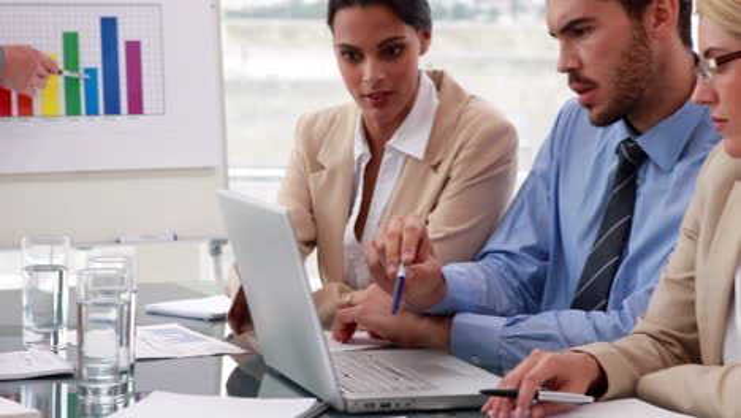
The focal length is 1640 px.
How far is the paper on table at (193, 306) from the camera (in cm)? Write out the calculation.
Edge pixels: (146, 312), (231, 303)
True size ≈ 13.4 cm
Size in the image = √((231 - 146)² + (312 - 303)²) = 85 px
Depth = focal length · true size / size in the image = 1640 · 13.4 / 85 = 258.5 cm
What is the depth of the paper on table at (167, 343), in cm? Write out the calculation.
Edge pixels: (68, 332), (245, 351)
True size ≈ 24.7 cm
Size in the image = √((245 - 68)² + (351 - 332)²) = 178 px
Depth = focal length · true size / size in the image = 1640 · 24.7 / 178 = 227.6 cm
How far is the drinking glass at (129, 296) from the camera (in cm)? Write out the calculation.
Edge pixels: (110, 250), (122, 373)
True size ≈ 15.5 cm
Size in the image = √((122 - 110)² + (373 - 250)²) = 124 px
Depth = focal length · true size / size in the image = 1640 · 15.5 / 124 = 205.0 cm
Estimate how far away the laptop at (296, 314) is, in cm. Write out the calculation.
Edge pixels: (220, 195), (485, 399)
True size ≈ 40.4 cm
Size in the image = √((485 - 220)² + (399 - 195)²) = 334 px
Depth = focal length · true size / size in the image = 1640 · 40.4 / 334 = 198.4 cm
